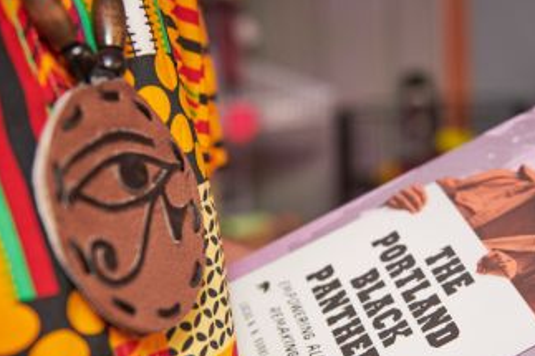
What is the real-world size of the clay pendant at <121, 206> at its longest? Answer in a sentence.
The estimated length of the clay pendant at <121, 206> is 8.6 cm.

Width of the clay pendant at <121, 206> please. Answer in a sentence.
The width of the clay pendant at <121, 206> is 5.1 cm.

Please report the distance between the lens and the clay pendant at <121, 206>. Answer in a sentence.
The camera is separated from the clay pendant at <121, 206> by 40.6 cm.

